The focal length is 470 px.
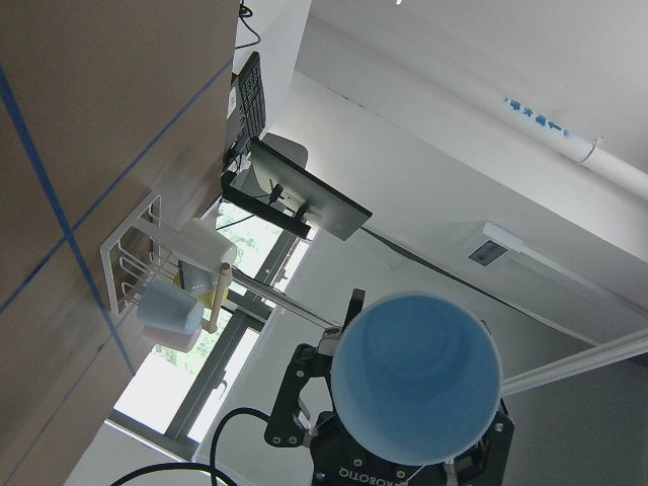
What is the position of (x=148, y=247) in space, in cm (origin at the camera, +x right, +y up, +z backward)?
(-31.9, -0.3, -85.4)

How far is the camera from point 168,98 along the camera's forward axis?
64.1 centimetres

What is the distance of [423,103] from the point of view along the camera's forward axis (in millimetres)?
2474

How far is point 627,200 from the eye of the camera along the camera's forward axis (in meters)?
2.510

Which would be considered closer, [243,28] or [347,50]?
[243,28]

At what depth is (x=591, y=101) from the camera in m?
2.565

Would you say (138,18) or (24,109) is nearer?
(24,109)

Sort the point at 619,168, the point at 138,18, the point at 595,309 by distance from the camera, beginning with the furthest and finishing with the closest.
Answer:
the point at 595,309 → the point at 619,168 → the point at 138,18

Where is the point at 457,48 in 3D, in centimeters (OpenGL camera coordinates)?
(74.5, 111.1, -264.4)

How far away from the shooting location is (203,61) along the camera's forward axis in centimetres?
68.4

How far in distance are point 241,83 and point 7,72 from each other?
848 millimetres

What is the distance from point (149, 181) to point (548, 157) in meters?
2.348

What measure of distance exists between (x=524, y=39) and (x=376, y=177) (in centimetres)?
105.0

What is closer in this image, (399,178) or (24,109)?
(24,109)

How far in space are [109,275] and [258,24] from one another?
0.706 m

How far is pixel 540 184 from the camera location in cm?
242.3

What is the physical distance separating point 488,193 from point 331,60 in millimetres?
1073

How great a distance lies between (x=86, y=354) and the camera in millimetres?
837

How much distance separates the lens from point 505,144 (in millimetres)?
2489

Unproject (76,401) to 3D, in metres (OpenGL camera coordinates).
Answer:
(-0.480, -0.302, -0.909)

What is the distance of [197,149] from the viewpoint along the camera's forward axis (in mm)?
851

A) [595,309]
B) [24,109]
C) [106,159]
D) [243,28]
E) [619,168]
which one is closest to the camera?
[24,109]

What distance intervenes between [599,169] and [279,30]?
193.8 cm
